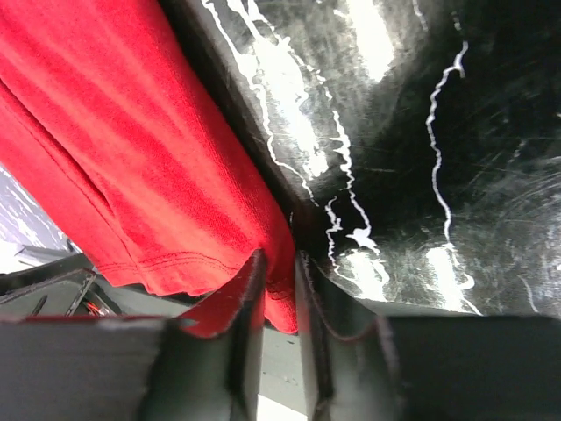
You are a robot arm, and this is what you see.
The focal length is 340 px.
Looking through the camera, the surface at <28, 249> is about 532 millimeters away.
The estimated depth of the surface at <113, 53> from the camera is 118 millimeters.
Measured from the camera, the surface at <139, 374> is 33 millimeters away.
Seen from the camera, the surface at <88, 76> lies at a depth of 136 millimeters.
